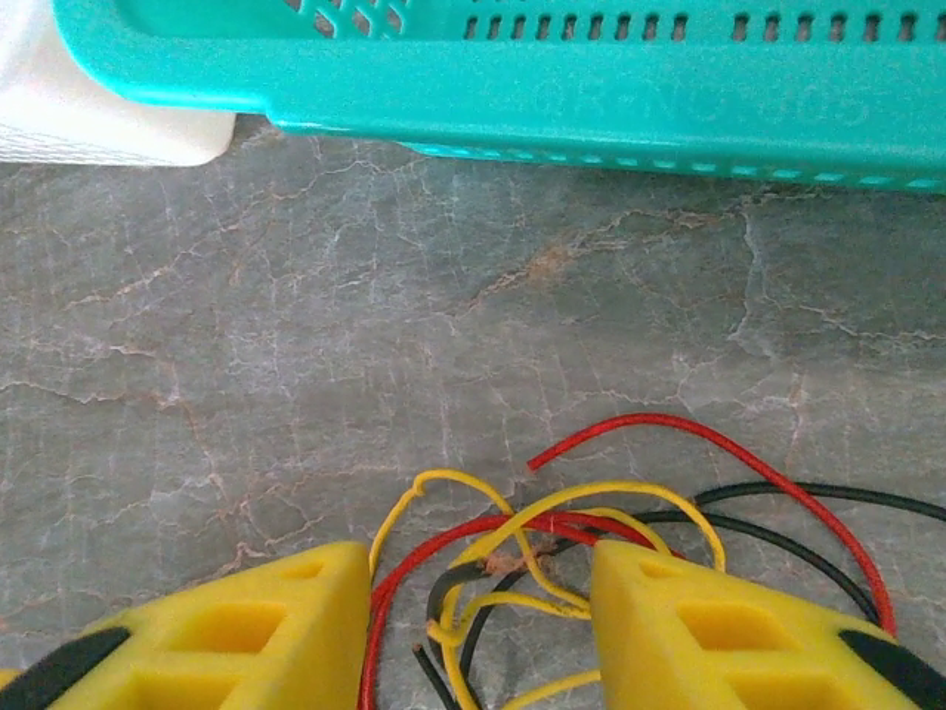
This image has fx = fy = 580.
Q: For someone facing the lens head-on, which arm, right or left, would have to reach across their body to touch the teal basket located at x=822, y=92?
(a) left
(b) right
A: (b) right
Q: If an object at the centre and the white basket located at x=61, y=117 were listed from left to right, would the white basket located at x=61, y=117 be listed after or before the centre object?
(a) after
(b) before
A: (b) before
